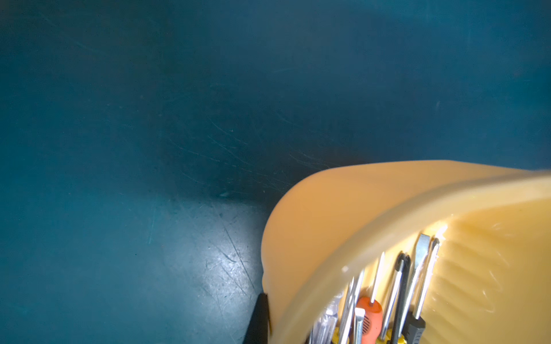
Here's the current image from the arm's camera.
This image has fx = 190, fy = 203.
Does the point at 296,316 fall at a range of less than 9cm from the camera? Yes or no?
yes

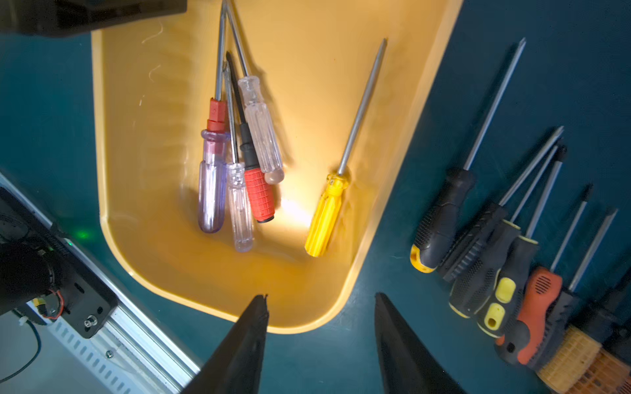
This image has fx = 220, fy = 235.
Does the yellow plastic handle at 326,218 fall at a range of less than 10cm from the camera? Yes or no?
no

